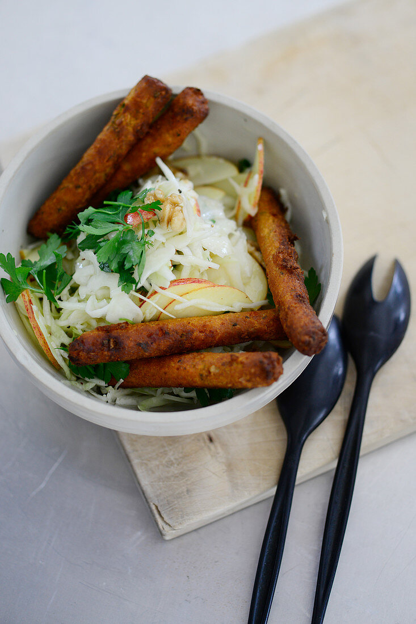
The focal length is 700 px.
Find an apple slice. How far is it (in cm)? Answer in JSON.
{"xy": [210, 298], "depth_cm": 41.8}
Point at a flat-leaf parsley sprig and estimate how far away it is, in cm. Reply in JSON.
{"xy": [122, 238], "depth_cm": 41.5}
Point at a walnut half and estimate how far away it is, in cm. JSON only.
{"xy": [172, 213], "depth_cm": 42.4}
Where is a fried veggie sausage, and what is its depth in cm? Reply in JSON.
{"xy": [173, 336], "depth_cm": 40.2}
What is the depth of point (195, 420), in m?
0.383
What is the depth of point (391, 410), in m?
0.476
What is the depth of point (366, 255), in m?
0.518
